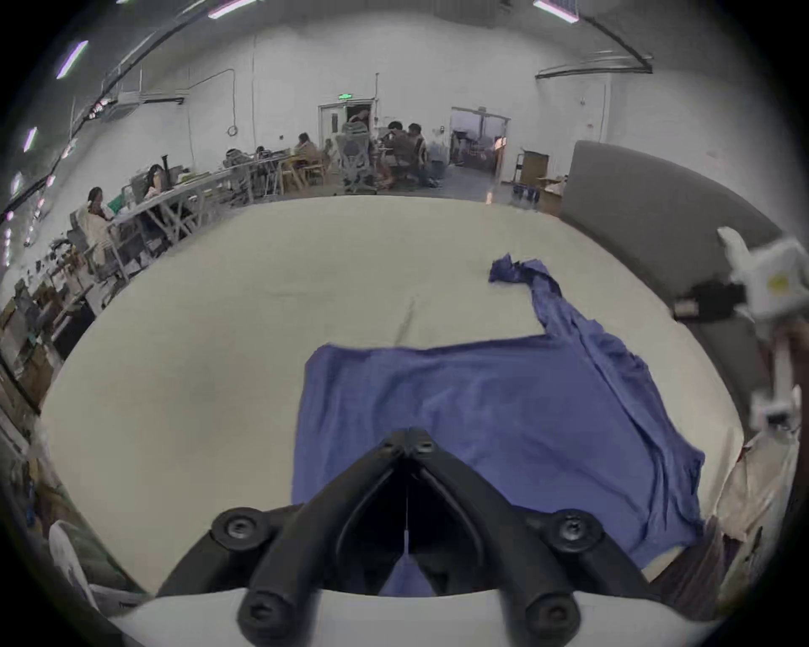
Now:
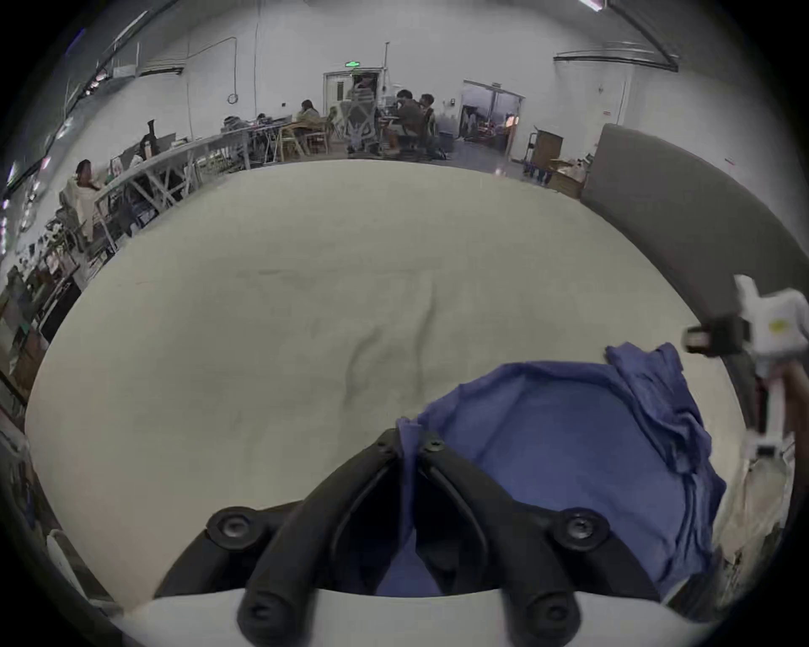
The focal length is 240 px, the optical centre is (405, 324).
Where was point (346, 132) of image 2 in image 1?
[342, 165]
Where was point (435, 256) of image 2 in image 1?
[414, 281]
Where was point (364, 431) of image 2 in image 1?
[358, 402]
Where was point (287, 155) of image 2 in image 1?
[287, 187]
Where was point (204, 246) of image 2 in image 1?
[224, 275]
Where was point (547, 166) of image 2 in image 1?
[534, 185]
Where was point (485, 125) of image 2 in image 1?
[475, 149]
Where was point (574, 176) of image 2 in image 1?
[560, 192]
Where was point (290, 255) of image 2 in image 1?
[300, 283]
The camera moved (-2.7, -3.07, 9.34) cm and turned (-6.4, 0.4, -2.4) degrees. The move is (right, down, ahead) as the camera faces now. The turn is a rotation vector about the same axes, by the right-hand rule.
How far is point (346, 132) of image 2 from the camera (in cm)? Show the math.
In image 1: (342, 165)
Lens distortion: too large to triangulate
Estimated depth ≈ 259.1 cm
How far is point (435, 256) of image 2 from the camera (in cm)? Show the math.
In image 1: (414, 281)
Lens distortion: small
Corrected for the turn = (414, 281) rotated by (6.4, -0.4, 2.4) degrees = (415, 253)
Disparity in x = 415 - 435 = -20 px
Pixels from centre = 415 - 405 = 10 px
Depth = (focal length · move right - pixels from centre · move ahead) / disparity = (240 · (-2.7) - 10 · 9.34) / (-20) = (-648 - 93.4) / (-20) = -741.4 / (-20) = 37.1 cm
